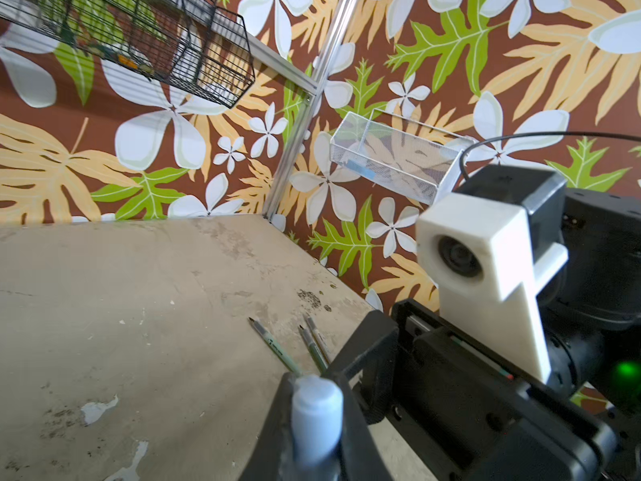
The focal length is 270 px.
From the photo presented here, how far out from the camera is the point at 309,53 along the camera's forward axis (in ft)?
2.333

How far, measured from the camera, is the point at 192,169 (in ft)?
2.040

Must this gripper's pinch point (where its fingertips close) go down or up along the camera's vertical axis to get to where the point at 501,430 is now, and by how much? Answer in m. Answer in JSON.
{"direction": "down", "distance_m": 0.024}

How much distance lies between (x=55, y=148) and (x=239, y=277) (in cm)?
35.3

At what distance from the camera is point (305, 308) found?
21.79 inches

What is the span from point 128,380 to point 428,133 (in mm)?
695

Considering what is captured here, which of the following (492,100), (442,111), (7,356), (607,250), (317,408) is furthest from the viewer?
(442,111)

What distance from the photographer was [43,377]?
0.263m

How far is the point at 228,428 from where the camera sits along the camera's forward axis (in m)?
0.305

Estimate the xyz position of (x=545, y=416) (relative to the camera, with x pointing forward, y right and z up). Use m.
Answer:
(0.108, 0.087, -0.064)

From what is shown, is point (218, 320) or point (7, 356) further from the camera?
point (218, 320)

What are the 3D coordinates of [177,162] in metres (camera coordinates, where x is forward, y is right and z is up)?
(0.585, -0.317, 0.161)

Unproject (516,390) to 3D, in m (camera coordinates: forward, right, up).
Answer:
(0.116, 0.082, -0.059)

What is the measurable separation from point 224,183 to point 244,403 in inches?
20.95

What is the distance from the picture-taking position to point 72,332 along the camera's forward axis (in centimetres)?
31.1

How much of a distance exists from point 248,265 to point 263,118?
37.2cm

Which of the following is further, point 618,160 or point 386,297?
point 386,297

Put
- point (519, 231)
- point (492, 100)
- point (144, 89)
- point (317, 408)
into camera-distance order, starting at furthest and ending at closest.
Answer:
point (492, 100)
point (144, 89)
point (519, 231)
point (317, 408)

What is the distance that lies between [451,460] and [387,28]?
31.61 inches

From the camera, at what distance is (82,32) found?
35.8 cm

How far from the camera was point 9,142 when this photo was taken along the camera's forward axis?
1.219 ft

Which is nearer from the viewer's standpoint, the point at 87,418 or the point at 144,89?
the point at 87,418

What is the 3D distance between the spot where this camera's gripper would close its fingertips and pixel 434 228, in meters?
0.072

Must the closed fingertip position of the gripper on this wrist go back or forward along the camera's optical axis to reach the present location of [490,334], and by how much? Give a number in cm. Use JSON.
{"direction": "forward", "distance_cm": 3.3}

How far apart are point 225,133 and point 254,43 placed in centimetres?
19.2

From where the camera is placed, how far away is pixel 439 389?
5.44 inches

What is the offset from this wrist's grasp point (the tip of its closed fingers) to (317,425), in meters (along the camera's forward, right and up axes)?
(-0.026, 0.003, 0.006)
